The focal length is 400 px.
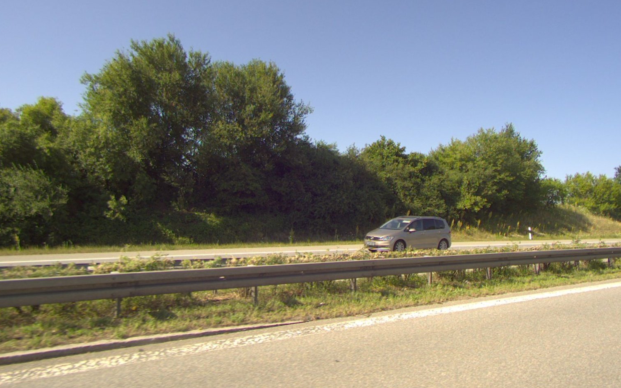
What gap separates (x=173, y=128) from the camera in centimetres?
2374

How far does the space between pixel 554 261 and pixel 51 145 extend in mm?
20883

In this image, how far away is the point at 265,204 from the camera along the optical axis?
85.4 ft

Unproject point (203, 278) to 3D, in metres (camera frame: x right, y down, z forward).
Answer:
(-1.48, 1.13, 5.48)

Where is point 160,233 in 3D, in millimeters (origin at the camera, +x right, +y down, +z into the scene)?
(-7874, 1970, 20667)

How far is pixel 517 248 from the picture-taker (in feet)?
31.6

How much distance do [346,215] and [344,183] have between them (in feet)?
7.09

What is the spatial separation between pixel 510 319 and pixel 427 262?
7.57 feet

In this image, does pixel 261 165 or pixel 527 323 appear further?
pixel 261 165

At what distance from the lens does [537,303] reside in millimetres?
6694

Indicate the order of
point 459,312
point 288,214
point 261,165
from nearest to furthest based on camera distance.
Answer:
point 459,312 → point 261,165 → point 288,214

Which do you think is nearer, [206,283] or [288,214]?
[206,283]

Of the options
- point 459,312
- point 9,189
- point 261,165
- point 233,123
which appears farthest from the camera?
point 261,165

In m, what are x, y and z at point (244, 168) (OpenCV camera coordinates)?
(-3.86, -1.43, 23.57)

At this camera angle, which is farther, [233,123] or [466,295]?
[233,123]

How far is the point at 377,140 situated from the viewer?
3607cm

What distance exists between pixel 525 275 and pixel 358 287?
4.60 meters

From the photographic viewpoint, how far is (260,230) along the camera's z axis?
24082 mm

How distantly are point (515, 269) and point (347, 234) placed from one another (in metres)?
16.5

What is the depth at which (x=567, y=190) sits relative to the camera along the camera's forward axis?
54774 mm

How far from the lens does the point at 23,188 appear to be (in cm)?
1681

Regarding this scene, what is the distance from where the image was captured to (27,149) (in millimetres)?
18718

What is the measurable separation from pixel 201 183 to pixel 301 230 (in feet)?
22.8
